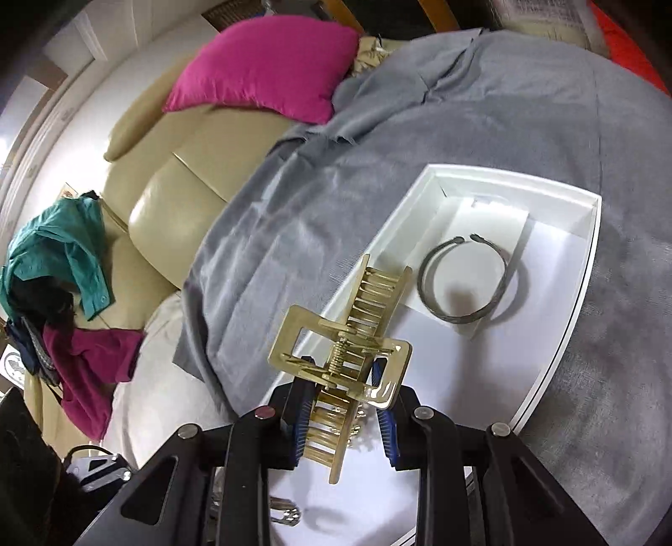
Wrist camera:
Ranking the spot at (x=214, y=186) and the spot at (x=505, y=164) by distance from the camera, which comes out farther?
the spot at (x=214, y=186)
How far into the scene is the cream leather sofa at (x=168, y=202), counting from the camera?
44.0cm
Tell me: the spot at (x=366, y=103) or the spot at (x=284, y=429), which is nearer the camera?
the spot at (x=284, y=429)
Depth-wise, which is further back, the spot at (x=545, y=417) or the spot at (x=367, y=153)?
the spot at (x=367, y=153)
